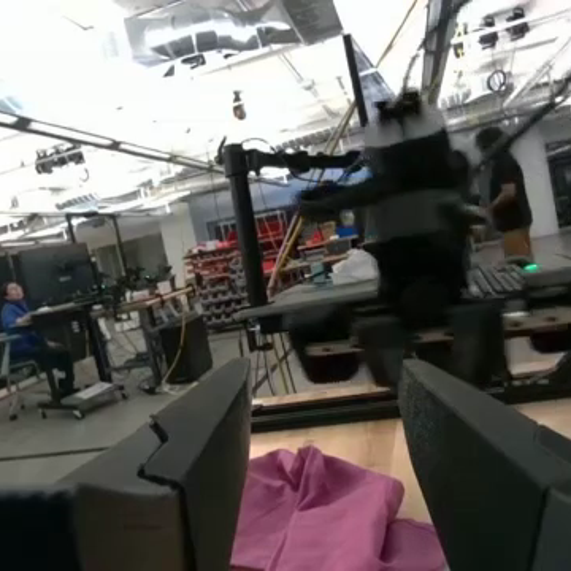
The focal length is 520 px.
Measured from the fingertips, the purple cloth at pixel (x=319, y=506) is 44.8 centimeters away.
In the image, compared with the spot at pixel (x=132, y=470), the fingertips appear higher.
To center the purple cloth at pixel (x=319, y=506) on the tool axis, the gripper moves 2.7 centimeters to the right and 32.2 centimeters down.
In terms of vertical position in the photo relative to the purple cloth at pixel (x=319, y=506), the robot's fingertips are further up.
